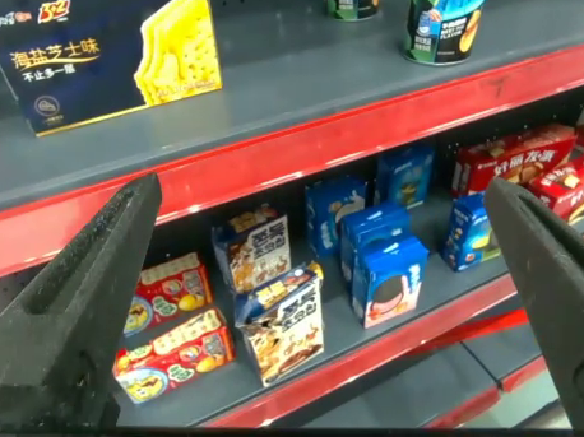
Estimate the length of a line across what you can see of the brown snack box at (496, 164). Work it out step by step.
Actual size: about 24.5 cm
Edge pixels: (454, 177), (574, 143)
Size in the image = sqrt((574 - 454)^2 + (177 - 143)^2) = 125 px
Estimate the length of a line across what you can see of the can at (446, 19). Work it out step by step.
Actual size: about 6.1 cm
Edge pixels: (408, 15), (479, 23)
Size in the image = sqrt((479 - 408)^2 + (23 - 15)^2) = 71 px
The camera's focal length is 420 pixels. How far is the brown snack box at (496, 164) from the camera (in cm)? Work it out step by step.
Depth = focal length * actual size / size in the image = 420 * 24.5 / 125 = 82.3 cm
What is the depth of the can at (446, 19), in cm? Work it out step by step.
Depth = focal length * actual size / size in the image = 420 * 6.1 / 71 = 36.1 cm
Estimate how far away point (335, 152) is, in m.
0.323
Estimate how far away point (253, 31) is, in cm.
47.5
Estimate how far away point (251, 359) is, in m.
0.585
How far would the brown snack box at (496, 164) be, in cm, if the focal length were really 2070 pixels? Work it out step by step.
Depth = focal length * actual size / size in the image = 2070 * 24.5 / 125 = 405.7 cm
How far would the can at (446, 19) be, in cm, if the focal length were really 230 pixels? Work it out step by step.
Depth = focal length * actual size / size in the image = 230 * 6.1 / 71 = 19.8 cm
